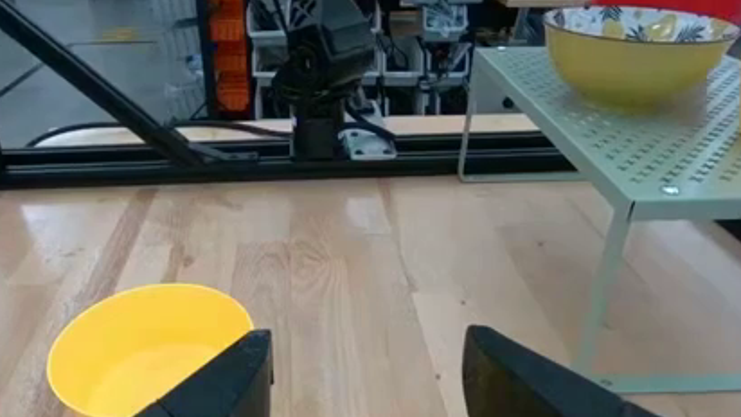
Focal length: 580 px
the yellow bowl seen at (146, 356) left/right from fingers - 119 millimetres to the left
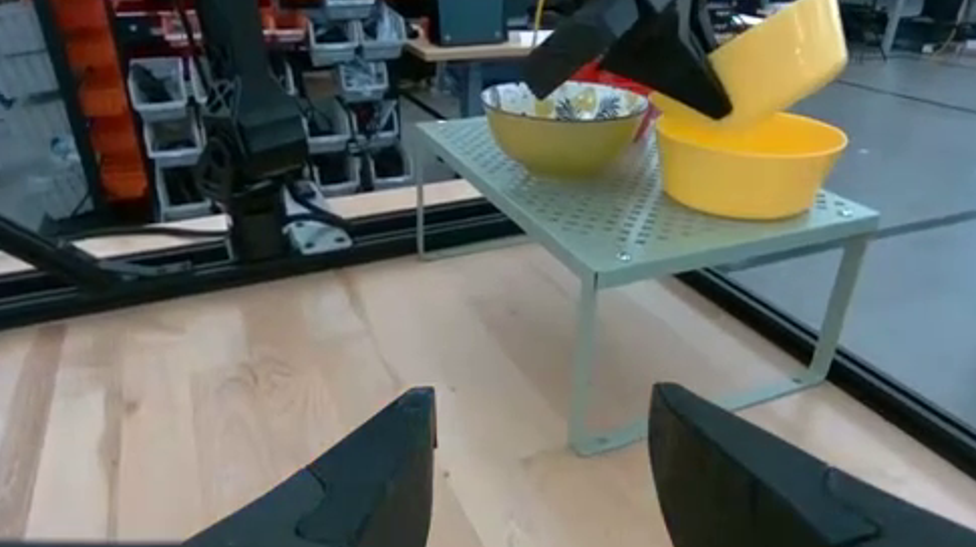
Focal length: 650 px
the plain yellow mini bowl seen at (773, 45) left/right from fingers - 151 millimetres to the right
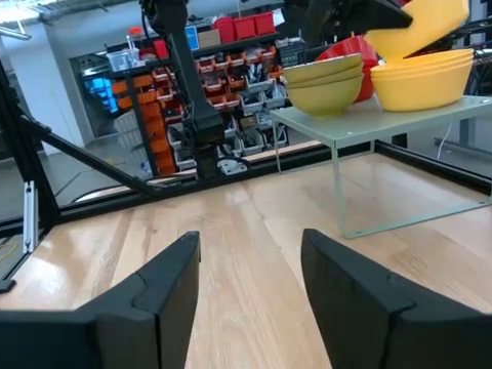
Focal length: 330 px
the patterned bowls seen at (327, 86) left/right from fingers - 145 millimetres to the right
